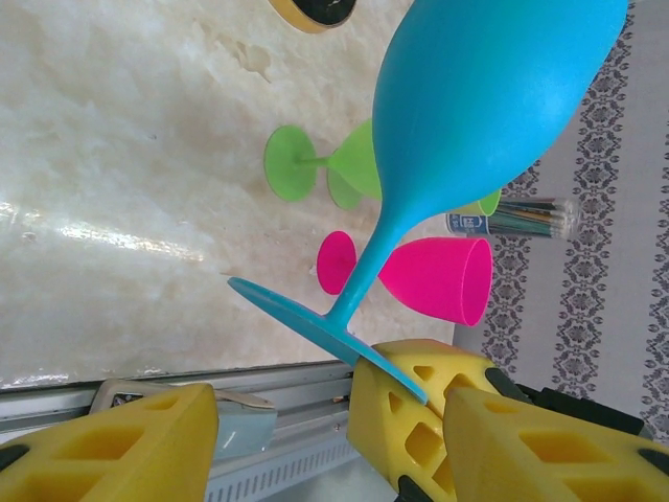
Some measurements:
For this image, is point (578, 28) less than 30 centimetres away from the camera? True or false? true
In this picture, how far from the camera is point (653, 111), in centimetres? About 72 centimetres.
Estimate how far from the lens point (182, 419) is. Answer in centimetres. I'd say 7 centimetres.
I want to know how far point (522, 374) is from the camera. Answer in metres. 0.78 metres or so.
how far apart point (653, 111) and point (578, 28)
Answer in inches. Approximately 31 inches.
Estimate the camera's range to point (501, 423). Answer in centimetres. Estimated at 7 centimetres.
